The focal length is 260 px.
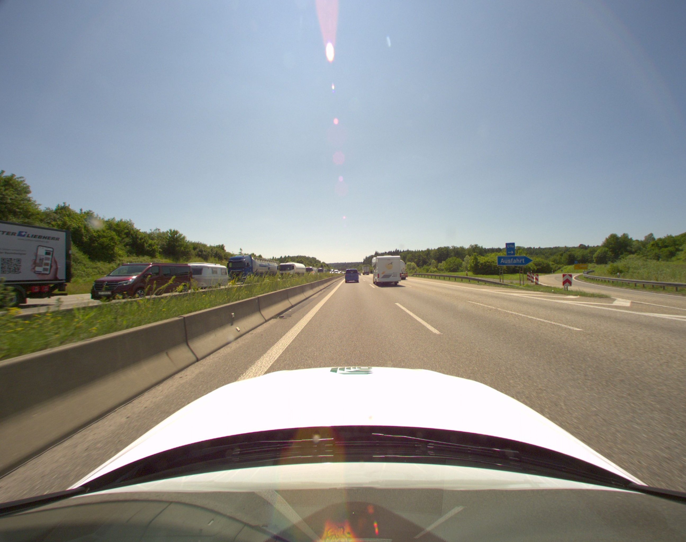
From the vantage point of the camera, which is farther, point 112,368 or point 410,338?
point 410,338

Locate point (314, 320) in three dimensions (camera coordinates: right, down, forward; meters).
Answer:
(-1.04, 1.57, 7.97)

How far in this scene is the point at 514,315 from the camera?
326 inches

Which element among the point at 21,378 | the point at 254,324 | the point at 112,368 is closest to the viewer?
the point at 21,378

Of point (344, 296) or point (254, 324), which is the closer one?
point (254, 324)

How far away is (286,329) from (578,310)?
980 centimetres

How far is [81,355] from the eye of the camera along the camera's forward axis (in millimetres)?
2711

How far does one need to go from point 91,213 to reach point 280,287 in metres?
37.3

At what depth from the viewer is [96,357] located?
292cm

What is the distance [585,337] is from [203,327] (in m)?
7.84

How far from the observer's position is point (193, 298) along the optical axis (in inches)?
245

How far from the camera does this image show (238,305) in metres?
6.48

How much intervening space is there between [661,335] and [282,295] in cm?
1079

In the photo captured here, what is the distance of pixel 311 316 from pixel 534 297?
11462 millimetres

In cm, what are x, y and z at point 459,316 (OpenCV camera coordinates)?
(354, 148, 813)

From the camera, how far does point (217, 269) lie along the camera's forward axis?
67.2ft

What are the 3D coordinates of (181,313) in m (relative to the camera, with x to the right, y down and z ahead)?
(-3.00, 0.78, 4.62)

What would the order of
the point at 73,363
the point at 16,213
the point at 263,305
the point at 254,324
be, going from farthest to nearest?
the point at 16,213 > the point at 263,305 > the point at 254,324 > the point at 73,363

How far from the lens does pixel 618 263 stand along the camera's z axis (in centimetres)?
4584

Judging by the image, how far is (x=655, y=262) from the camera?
4103 centimetres

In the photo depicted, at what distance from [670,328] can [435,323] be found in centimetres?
537

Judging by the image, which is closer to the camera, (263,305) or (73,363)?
(73,363)

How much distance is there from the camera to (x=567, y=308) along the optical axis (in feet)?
30.5
